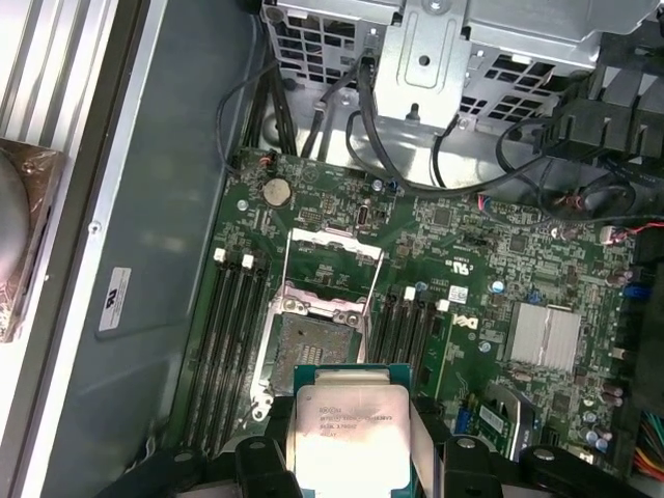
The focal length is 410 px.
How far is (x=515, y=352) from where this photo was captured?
28.4 centimetres

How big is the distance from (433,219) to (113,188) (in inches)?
8.50

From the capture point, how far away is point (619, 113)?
22.9 centimetres

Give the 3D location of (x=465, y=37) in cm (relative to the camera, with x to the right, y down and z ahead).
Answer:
(7.7, -12.2, 23.1)

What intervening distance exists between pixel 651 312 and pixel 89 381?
0.34m

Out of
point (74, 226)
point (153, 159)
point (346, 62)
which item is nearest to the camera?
point (74, 226)

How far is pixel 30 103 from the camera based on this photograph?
1.118 ft

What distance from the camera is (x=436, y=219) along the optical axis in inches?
11.93

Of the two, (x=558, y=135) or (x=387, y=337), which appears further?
(x=387, y=337)

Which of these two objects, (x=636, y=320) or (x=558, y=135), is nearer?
(x=558, y=135)

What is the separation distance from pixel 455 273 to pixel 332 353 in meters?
0.11

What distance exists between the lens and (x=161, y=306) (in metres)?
0.25

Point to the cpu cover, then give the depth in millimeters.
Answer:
(330, 238), 299 millimeters

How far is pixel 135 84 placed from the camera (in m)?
0.16

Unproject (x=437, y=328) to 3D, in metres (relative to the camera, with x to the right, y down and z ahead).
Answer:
(0.076, 0.052, 0.289)

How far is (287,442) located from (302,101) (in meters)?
0.27

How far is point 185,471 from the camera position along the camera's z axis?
0.321 ft

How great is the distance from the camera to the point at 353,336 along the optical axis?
0.30 m
